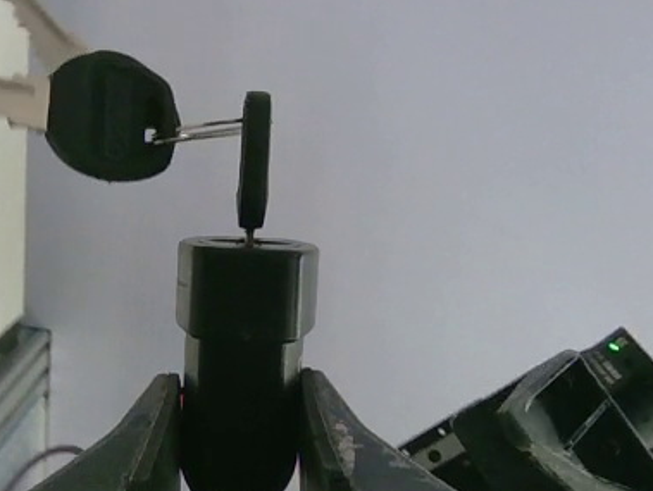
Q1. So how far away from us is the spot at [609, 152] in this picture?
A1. 66.6cm

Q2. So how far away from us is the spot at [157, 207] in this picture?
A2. 65.7cm

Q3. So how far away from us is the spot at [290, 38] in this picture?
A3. 62.5cm

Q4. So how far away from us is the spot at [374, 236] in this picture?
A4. 67.3cm

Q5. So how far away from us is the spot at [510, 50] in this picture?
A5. 63.8cm

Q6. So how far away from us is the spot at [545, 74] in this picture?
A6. 64.6cm

